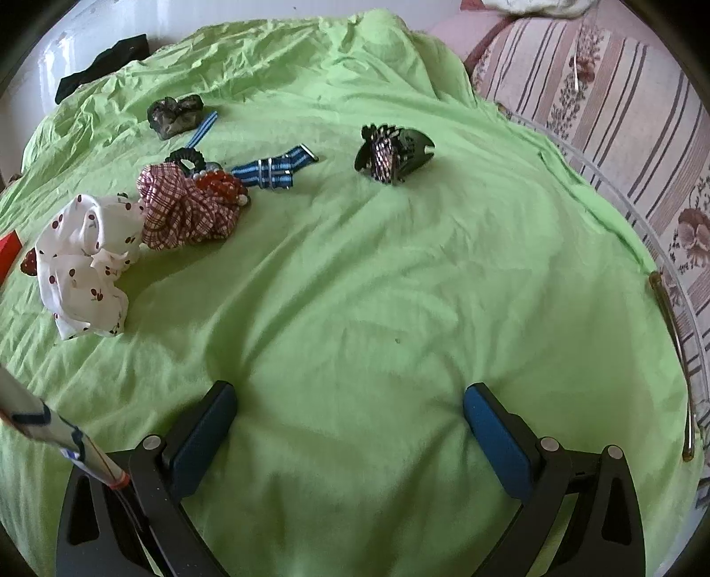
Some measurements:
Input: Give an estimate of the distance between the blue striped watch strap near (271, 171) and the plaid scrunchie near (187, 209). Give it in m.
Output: Approximately 0.062 m
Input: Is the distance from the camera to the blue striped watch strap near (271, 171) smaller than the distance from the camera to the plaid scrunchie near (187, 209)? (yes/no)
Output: No
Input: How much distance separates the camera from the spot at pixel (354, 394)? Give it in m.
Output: Approximately 0.099 m
